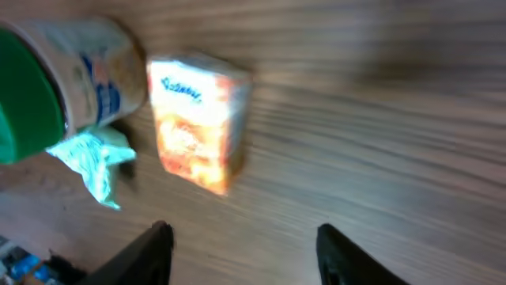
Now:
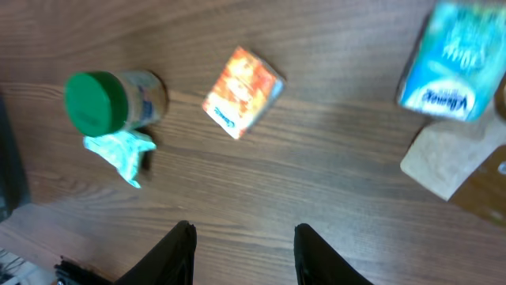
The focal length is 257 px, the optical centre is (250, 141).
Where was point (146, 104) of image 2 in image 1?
[103, 90]
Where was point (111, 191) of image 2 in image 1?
[88, 196]
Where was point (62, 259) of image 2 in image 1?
[51, 253]
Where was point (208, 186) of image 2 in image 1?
[223, 214]
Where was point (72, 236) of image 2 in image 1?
[55, 233]
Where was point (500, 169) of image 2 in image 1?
out of view
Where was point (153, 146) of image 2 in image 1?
[131, 154]
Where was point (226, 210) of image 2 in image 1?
[252, 250]
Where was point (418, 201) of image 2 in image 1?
out of view
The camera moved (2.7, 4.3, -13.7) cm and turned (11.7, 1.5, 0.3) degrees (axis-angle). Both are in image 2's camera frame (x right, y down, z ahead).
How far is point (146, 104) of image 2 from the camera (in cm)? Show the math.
Same point in image 1: (103, 90)
Lens distortion: small
With the camera's turn undone = (103, 90) rotated by (-11.7, -1.5, -0.3) degrees = (97, 144)
Parallax in x = 97 - 146 = -49 px
Pixels from centre = 97 - 250 = -153 px
Depth = (focal length × move right - pixels from centre × move ahead) / parallax = (257 × 2.7 - (-153) × (-13.7)) / (-49) = (693.9 - 2096.1) / (-49) = -1402.2 / (-49) = 28.6 cm
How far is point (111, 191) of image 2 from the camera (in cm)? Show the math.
Same point in image 1: (88, 196)
Lens distortion: small
With the camera's turn undone = (88, 196) rotated by (-11.7, -1.5, -0.3) degrees = (67, 257)
Parallax in y = 257 - 191 = 66 px
Pixels from centre = 257 - 141 = 116 px
Depth = (focal length × move down - pixels from centre × move ahead) / parallax = (257 × 4.3 - 116 × (-13.7)) / 66 = (1105.1 - (-1589.2)) / 66 = 2694.3 / 66 = 40.8 cm
